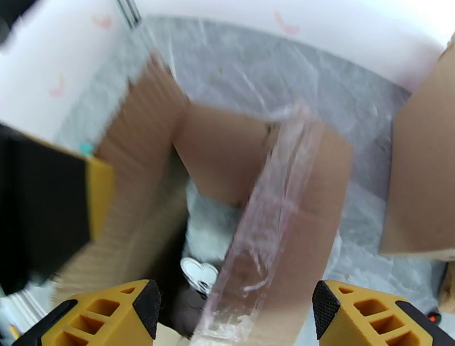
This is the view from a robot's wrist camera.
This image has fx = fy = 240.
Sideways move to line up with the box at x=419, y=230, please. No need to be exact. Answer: right by 0.20 metres
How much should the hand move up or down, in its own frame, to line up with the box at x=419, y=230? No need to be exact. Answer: down by 0.06 metres
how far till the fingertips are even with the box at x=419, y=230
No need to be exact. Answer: 0.09 metres
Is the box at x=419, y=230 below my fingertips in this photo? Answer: no
